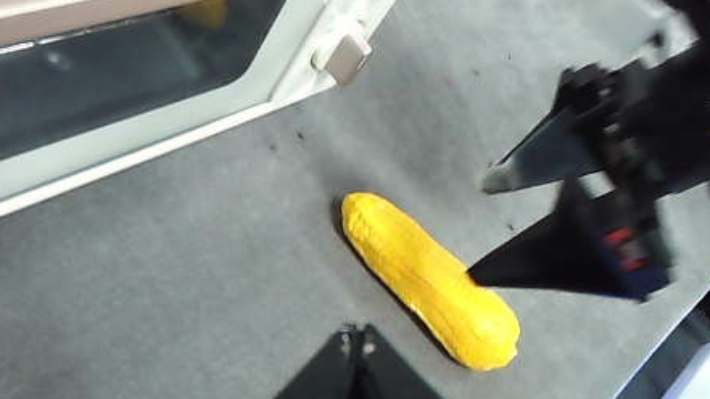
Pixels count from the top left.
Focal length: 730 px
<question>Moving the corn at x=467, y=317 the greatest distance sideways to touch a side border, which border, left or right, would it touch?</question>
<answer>left</answer>
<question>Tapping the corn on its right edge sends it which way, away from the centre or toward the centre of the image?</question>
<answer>toward the centre</answer>
